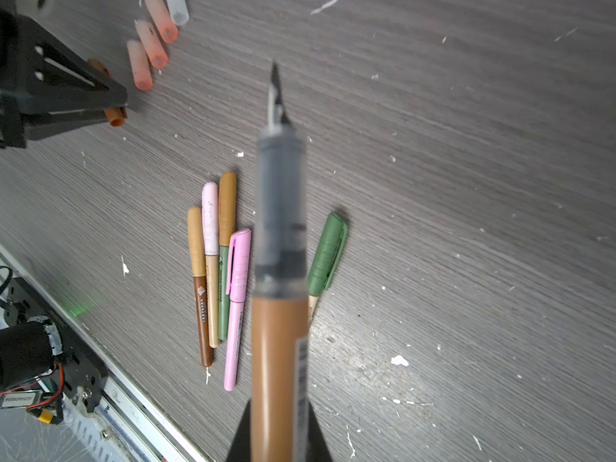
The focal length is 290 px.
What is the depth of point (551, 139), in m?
0.165
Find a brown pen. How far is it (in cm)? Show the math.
Position in the image: (196, 217)
Endpoints: (193, 207), (205, 366)
Span in the image = sqrt((205 - 193)^2 + (366 - 207)^2) = 159 px
Real span: about 13.8 cm
Distance from the camera = focal length * real span / span in the image = 290 * 13.8 / 159 = 25.2 cm
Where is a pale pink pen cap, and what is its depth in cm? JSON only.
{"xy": [210, 190], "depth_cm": 25.3}
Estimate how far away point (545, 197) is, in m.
0.168
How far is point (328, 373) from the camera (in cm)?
23.3
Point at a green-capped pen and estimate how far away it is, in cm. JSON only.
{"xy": [335, 233], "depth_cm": 21.1}
